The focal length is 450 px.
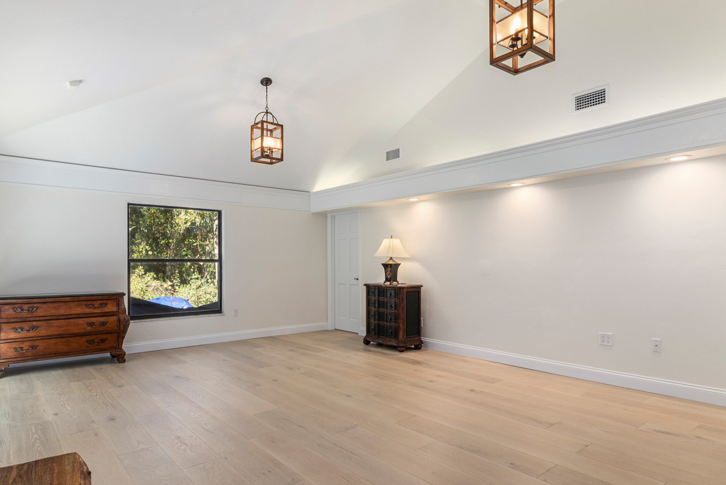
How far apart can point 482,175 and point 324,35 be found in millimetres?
2117

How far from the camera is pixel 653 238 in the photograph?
3926 millimetres

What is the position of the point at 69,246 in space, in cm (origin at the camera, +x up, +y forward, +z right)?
(-6, 524, -342)

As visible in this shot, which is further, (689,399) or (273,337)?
(273,337)

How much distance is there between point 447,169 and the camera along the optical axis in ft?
17.2

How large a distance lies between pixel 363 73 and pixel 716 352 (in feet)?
13.7

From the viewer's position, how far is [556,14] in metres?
4.59

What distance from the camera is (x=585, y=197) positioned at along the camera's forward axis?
4391 millimetres

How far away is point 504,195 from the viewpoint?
504 cm

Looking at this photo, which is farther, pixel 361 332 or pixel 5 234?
pixel 361 332

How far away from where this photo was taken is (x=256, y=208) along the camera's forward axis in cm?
678

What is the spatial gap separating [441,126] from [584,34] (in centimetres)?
183

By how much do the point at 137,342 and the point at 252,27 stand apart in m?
4.18

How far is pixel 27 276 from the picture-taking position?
16.3 feet

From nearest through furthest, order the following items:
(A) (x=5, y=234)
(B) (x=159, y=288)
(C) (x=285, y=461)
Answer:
(C) (x=285, y=461), (A) (x=5, y=234), (B) (x=159, y=288)

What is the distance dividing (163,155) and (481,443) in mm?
4809

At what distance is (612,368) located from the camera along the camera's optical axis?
411 cm

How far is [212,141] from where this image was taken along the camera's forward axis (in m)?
5.55

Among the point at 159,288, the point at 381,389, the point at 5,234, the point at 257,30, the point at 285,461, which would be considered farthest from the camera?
the point at 159,288

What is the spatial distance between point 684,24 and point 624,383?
3058mm

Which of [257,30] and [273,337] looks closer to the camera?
[257,30]

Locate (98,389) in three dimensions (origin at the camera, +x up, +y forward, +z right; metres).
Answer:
(-1.33, 4.01, -2.39)

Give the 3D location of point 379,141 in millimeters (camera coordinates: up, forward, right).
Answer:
(1416, 6488, 235)
